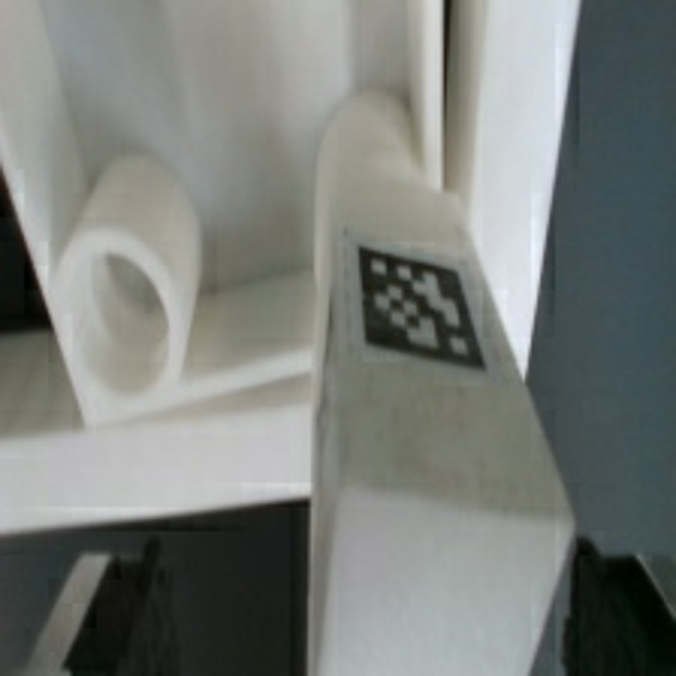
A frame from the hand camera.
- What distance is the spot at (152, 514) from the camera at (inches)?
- 5.5 inches
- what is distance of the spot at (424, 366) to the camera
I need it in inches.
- 3.0 inches
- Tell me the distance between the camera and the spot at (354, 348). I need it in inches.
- 3.0 inches
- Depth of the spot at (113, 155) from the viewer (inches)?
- 5.3 inches
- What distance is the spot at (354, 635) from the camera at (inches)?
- 2.8 inches
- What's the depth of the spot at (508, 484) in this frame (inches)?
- 2.6 inches
